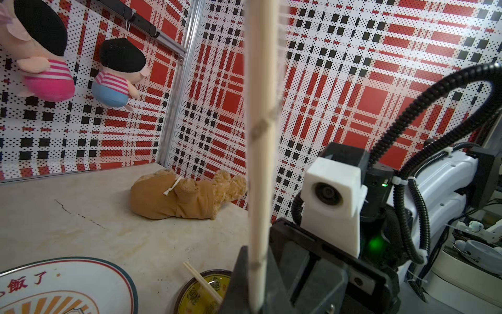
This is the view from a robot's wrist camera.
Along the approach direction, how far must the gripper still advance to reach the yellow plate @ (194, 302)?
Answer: Around 9cm forward.
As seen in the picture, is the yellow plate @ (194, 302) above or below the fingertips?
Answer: The yellow plate @ (194, 302) appears below the fingertips in the picture.
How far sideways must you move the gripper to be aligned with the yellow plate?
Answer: Around 10cm left.
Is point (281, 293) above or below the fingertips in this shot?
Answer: In the shot, point (281, 293) is below the fingertips.
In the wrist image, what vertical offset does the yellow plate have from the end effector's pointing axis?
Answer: Around 24cm down, I think.
